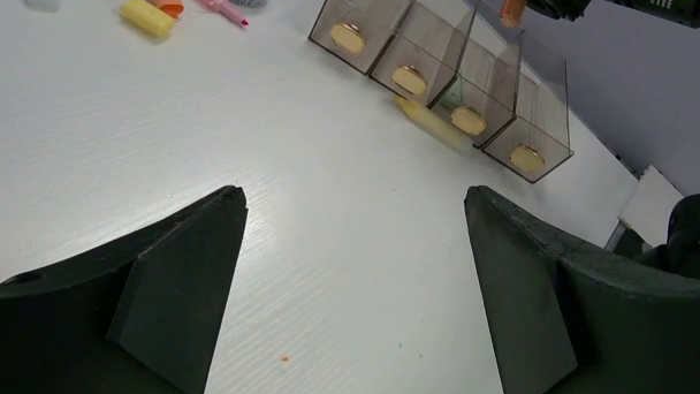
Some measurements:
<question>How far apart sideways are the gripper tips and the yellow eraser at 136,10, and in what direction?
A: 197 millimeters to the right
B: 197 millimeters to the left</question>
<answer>B: 197 millimeters to the left</answer>
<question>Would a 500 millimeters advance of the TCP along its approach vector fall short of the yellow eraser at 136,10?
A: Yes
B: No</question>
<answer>B: No</answer>
